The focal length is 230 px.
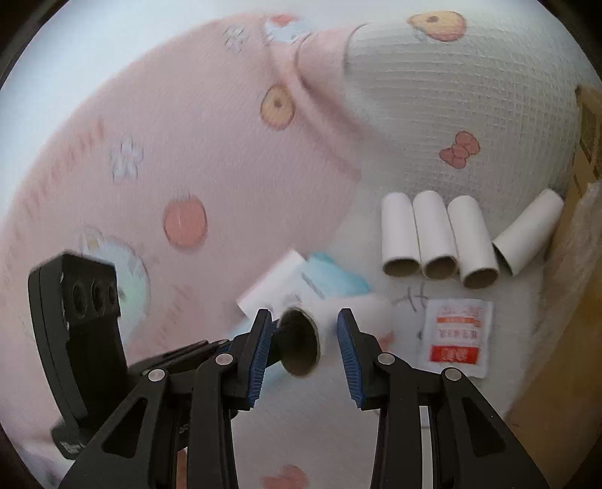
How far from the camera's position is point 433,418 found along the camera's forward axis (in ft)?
0.194

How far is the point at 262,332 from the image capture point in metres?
0.101

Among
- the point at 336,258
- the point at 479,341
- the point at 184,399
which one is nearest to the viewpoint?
the point at 184,399

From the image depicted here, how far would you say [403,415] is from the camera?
5.1cm

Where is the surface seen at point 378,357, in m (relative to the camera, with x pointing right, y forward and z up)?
(0.029, 0.079, -0.040)

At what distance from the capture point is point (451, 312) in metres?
0.185

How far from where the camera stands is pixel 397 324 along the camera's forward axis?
215 millimetres

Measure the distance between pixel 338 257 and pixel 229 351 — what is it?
223 mm

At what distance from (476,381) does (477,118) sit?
255mm

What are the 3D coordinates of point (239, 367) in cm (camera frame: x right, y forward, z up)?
(-2.3, 7.7, -4.3)

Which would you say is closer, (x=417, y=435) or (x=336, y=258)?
(x=417, y=435)

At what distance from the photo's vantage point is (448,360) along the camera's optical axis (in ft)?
0.556

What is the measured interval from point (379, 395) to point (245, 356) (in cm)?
5.2

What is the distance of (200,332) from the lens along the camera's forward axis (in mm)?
282

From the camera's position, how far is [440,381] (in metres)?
0.065

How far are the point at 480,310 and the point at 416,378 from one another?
0.559ft

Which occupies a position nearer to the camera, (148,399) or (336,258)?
(148,399)

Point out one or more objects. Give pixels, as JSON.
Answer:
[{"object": "white cardboard tube", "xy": [361, 312]}]
